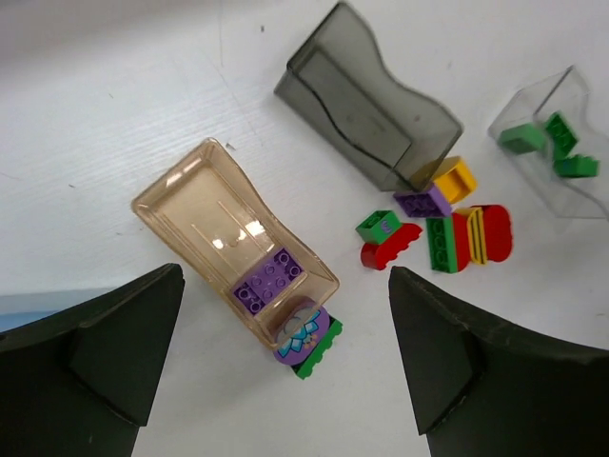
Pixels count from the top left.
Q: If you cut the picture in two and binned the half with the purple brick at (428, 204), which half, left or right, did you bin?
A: right
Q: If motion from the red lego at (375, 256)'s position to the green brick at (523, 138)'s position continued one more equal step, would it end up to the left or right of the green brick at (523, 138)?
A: right
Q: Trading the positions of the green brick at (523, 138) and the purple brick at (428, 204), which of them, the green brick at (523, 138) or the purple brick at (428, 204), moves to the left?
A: the green brick
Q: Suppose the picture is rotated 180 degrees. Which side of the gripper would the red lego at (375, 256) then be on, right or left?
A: left
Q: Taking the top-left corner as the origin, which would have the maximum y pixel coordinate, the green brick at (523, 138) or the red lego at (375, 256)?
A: the red lego
